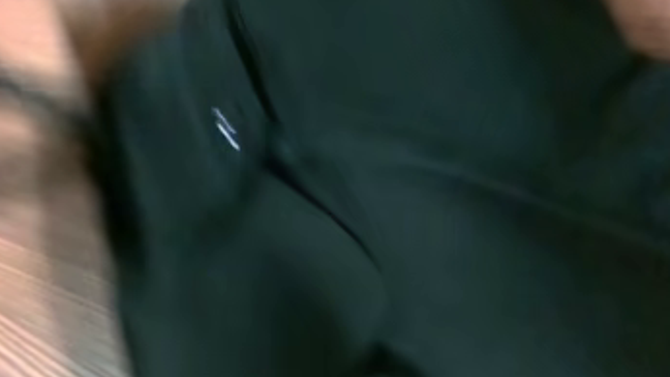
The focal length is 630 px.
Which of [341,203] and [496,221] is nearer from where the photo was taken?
[496,221]

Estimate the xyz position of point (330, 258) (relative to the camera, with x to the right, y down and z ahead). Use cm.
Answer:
(-0.2, 2.3, 21.3)

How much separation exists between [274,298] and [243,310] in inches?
0.59

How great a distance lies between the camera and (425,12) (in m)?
0.182

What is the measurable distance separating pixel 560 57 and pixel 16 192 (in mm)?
261

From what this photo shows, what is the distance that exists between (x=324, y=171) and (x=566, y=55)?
0.263 feet

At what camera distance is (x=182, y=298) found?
0.244 meters

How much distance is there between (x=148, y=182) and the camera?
25.4cm

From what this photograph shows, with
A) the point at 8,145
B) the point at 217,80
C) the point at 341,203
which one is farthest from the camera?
the point at 8,145

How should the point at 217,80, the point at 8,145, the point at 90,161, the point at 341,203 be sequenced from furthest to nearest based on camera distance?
the point at 8,145
the point at 90,161
the point at 217,80
the point at 341,203

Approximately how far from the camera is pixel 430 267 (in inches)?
7.28

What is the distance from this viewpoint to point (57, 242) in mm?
289

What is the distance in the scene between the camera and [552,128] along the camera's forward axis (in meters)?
0.171

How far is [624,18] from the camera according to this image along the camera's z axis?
18.0 cm

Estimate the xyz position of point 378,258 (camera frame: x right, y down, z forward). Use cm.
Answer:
(1.3, 2.2, 20.0)

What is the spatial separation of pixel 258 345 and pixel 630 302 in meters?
0.122

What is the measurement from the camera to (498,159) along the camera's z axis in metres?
0.178

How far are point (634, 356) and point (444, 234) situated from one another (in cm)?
5.5

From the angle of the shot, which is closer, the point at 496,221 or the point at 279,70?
the point at 496,221

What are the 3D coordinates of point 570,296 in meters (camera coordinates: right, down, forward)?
(0.059, 0.027, 0.166)

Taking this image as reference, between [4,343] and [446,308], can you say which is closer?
[446,308]

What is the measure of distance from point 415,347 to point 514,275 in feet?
0.131

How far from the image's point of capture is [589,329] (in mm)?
163
